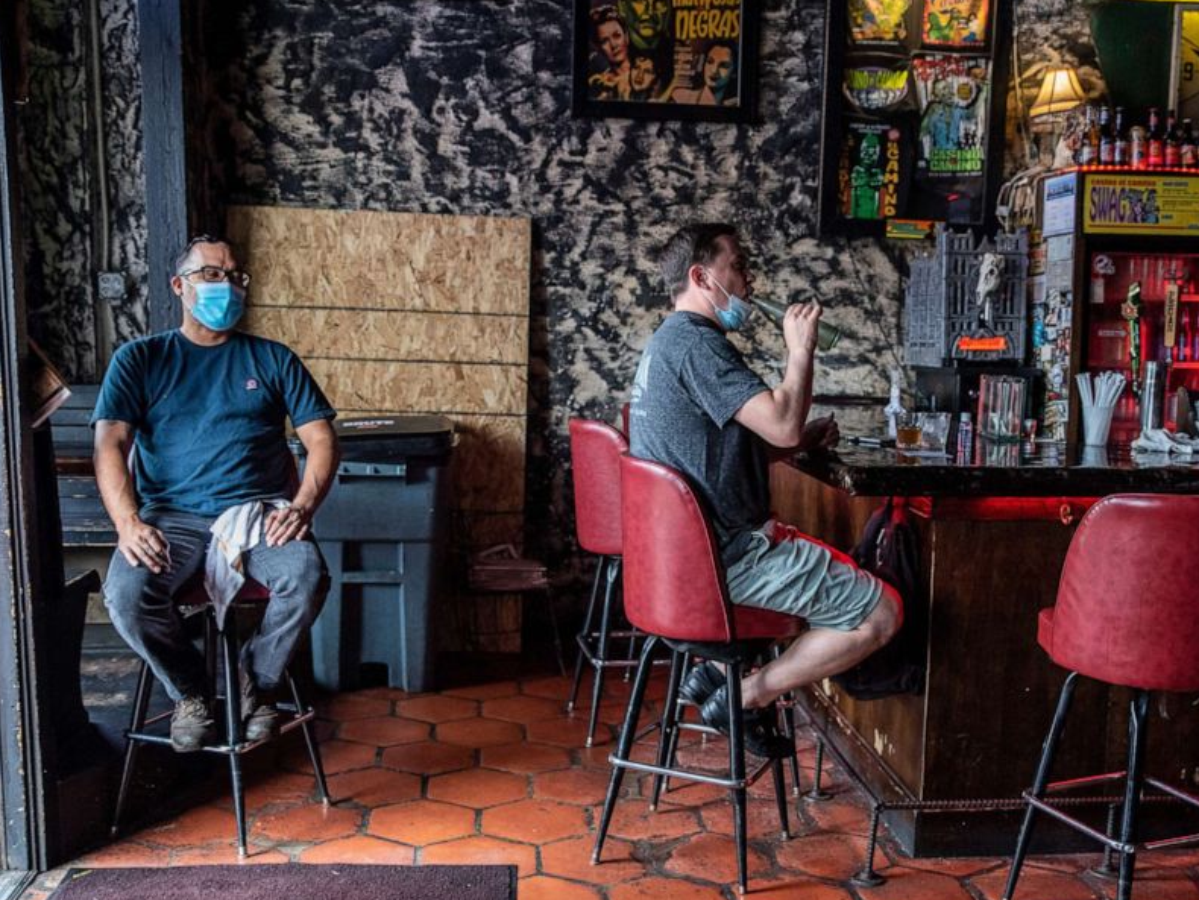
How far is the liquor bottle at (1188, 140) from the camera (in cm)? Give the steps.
Edges: (1188, 118), (1188, 168)
Actual size ≈ 23.8 cm
Size in pixels = 168 − 118 = 50 px
Focal length ≈ 1190 px
Depth = focal length × actual size / size in pixels = 1190 × 23.8 / 50 = 566.4 cm
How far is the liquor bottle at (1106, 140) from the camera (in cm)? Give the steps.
Edges: (1107, 109), (1105, 165)
Actual size ≈ 25.9 cm
Size in pixels = √((1107 − 1105)² + (165 − 109)²) = 56 px
Depth = focal length × actual size / size in pixels = 1190 × 25.9 / 56 = 550.4 cm
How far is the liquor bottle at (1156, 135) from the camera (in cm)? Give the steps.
Edges: (1155, 109), (1155, 168)
Actual size ≈ 27.9 cm
Size in pixels = 168 − 109 = 59 px
Depth = focal length × actual size / size in pixels = 1190 × 27.9 / 59 = 562.7 cm
